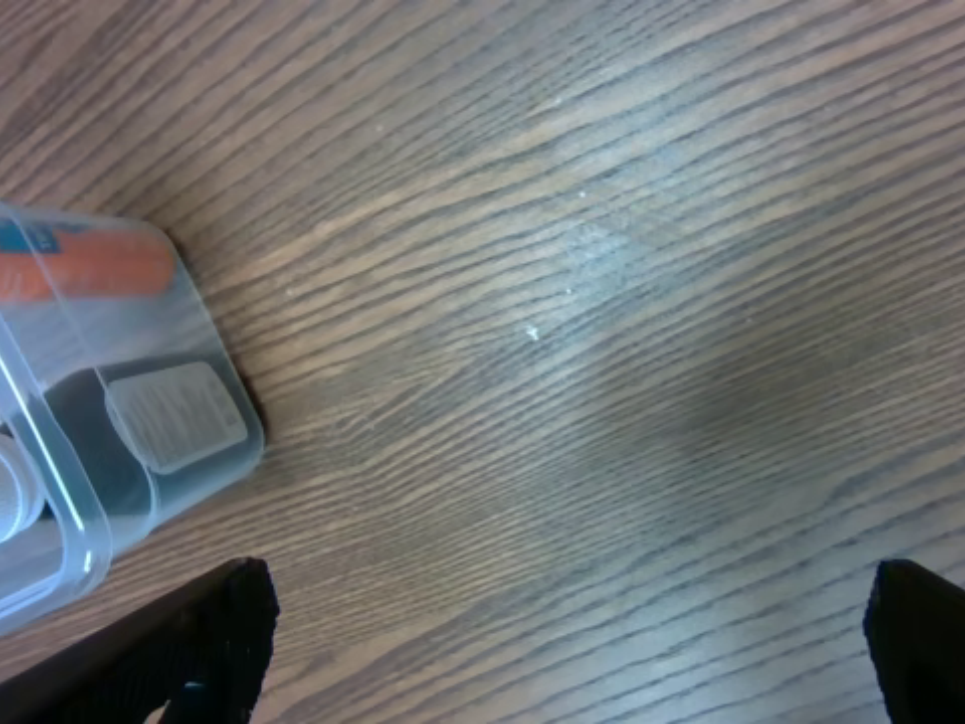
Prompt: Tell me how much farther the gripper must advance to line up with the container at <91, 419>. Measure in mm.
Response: 93 mm forward.

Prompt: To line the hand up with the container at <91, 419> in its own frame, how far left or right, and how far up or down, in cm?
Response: Move 13.9 cm to the left and 2.4 cm down.

